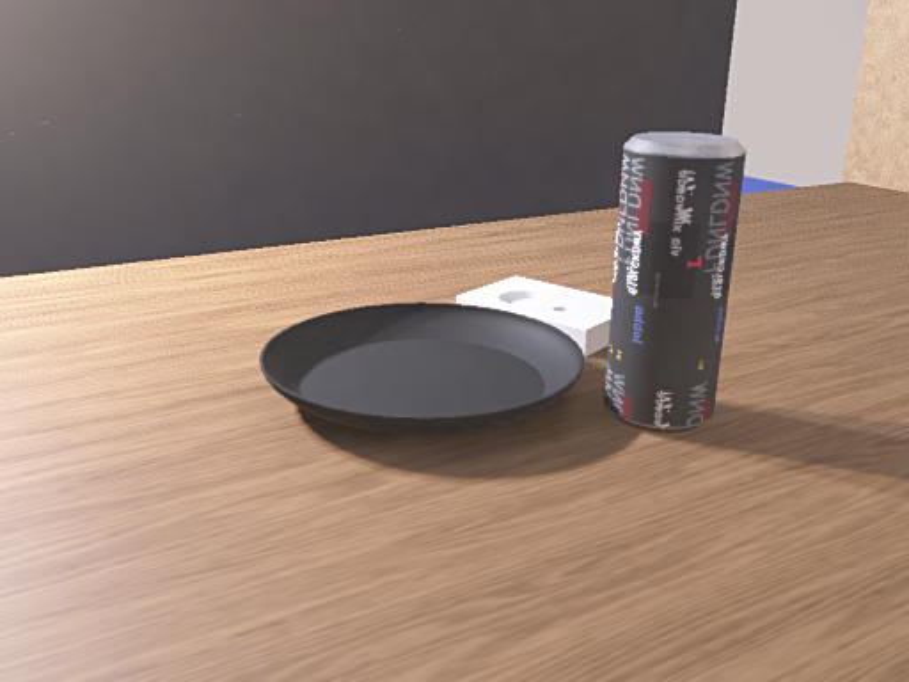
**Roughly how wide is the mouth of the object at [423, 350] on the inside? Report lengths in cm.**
16.3

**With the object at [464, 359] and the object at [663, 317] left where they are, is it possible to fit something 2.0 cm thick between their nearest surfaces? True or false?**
False.

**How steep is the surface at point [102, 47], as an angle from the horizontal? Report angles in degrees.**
90

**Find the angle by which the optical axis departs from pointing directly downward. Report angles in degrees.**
70

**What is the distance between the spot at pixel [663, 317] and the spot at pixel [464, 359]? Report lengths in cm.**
13.4

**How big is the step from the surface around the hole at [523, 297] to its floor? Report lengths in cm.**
0.5

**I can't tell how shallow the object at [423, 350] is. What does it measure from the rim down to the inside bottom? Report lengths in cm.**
1.7

